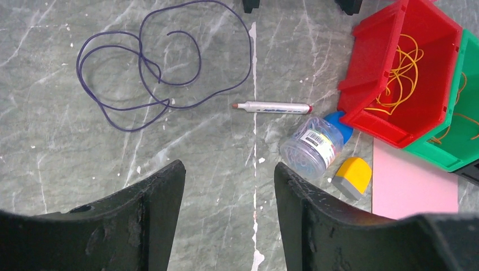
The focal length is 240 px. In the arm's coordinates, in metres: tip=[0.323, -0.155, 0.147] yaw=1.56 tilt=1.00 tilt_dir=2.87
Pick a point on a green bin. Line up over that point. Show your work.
Green bin: pixel (451, 154)
Where the gripper would land: (187, 159)
Offset right in the picture ~ 0.422 m
Offset up in the picture ~ 0.008 m
Picture right, in the arm's axes = (cos(yaw), sin(yaw)) = (cos(1.56), sin(1.56)) = (0.011, 1.000)
Picture up, in the arm's axes = (-sin(yaw), cos(yaw)) = (-1.000, 0.011)
Move = offset right * picture right + offset up * picture up = 0.422 * (0.011, 1.000) + 0.008 * (-1.000, 0.011) = (-0.003, 0.422) m
New position = tip + move = (0.323, -0.155) + (-0.003, 0.422) = (0.320, 0.267) m
Length of the move = sqrt((-0.003)**2 + 0.422**2) = 0.422 m
Lined up to begin with (within 0.02 m)? 0.422 >= 0.02, so no
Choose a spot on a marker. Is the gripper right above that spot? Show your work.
Marker: pixel (253, 106)
Where the gripper would land: (187, 159)
Offset right in the picture ~ 0.076 m
Offset up in the picture ~ 0.063 m
Picture right, in the arm's axes = (cos(yaw), sin(yaw)) = (cos(1.56), sin(1.56)) = (0.011, 1.000)
Picture up, in the arm's axes = (-sin(yaw), cos(yaw)) = (-1.000, 0.011)
Move = offset right * picture right + offset up * picture up = 0.076 * (0.011, 1.000) + 0.063 * (-1.000, 0.011) = (-0.062, 0.077) m
New position = tip + move = (0.323, -0.155) + (-0.062, 0.077) = (0.261, -0.078) m
Length of the move = sqrt((-0.062)**2 + 0.077**2) = 0.099 m
Lined up (within 0.02 m)? 0.099 >= 0.02, so no
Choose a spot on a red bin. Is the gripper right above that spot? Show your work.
Red bin: pixel (413, 18)
Where the gripper would land: (187, 159)
Offset right in the picture ~ 0.289 m
Offset up in the picture ~ 0.194 m
Picture right, in the arm's axes = (cos(yaw), sin(yaw)) = (cos(1.56), sin(1.56)) = (0.011, 1.000)
Picture up, in the arm's axes = (-sin(yaw), cos(yaw)) = (-1.000, 0.011)
Move = offset right * picture right + offset up * picture up = 0.289 * (0.011, 1.000) + 0.194 * (-1.000, 0.011) = (-0.191, 0.291) m
New position = tip + move = (0.323, -0.155) + (-0.191, 0.291) = (0.132, 0.136) m
Length of the move = sqrt((-0.191)**2 + 0.291**2) = 0.348 m
Lined up (within 0.02 m)? 0.348 >= 0.02, so no
